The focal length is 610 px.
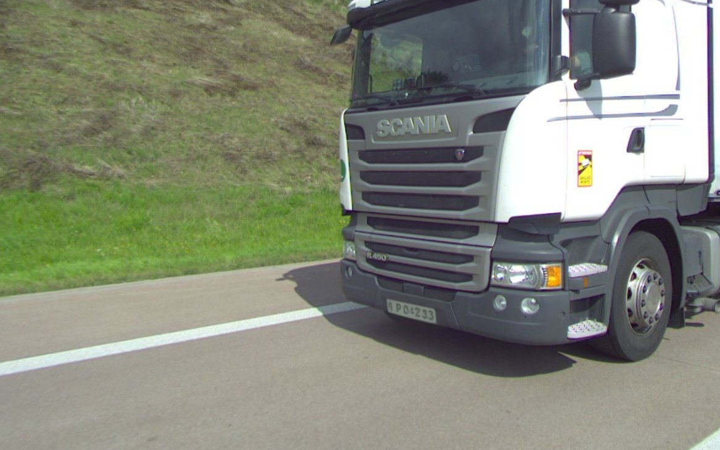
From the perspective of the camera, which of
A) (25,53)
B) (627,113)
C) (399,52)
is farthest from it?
(25,53)

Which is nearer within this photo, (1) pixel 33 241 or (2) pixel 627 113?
(2) pixel 627 113

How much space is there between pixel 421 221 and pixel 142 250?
22.7 ft

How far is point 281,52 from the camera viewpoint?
2237 centimetres

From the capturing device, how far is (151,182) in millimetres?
13331

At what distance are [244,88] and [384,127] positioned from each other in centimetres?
1395

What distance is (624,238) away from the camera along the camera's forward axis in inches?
184

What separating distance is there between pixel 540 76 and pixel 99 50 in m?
15.8

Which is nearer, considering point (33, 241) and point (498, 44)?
point (498, 44)

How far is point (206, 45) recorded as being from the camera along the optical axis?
20145 mm

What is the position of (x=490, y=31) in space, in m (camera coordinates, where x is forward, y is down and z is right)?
(6.69, -2.08, 1.47)

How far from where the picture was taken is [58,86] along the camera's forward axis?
14.7 metres

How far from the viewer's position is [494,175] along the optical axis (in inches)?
188

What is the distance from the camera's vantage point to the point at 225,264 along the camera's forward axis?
29.7 feet

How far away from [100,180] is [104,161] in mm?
790

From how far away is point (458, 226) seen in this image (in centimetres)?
503

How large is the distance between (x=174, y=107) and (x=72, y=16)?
5.08 meters

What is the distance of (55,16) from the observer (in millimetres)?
17662

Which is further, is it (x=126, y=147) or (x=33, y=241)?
(x=126, y=147)

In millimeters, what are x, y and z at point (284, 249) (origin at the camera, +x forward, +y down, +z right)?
(9992, 367, -1228)

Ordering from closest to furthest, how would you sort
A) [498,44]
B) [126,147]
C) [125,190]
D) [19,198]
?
[498,44]
[19,198]
[125,190]
[126,147]

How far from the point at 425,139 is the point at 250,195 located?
32.3 ft

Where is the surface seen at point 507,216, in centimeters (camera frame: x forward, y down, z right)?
(465, -6, 112)
